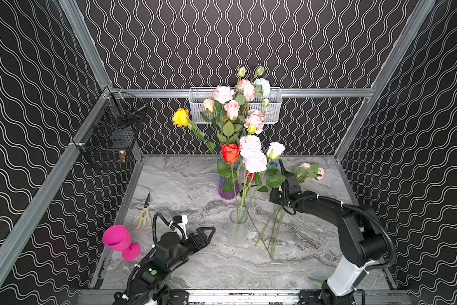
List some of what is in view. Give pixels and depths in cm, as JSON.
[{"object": "cream rose stem", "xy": [209, 104], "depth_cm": 80.9}, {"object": "yellow rose stem", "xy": [180, 116], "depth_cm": 77.7}, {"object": "clear glass jar", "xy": [238, 225], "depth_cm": 81.5}, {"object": "brass padlock", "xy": [122, 153], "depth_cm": 82.4}]
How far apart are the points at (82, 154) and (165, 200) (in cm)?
41.5
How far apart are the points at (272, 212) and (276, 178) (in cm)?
35.9
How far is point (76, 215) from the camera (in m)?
0.75
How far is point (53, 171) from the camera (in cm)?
63.6
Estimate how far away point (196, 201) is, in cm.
103.3
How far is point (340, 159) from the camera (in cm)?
125.1
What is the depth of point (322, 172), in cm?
108.6
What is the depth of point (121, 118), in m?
0.95
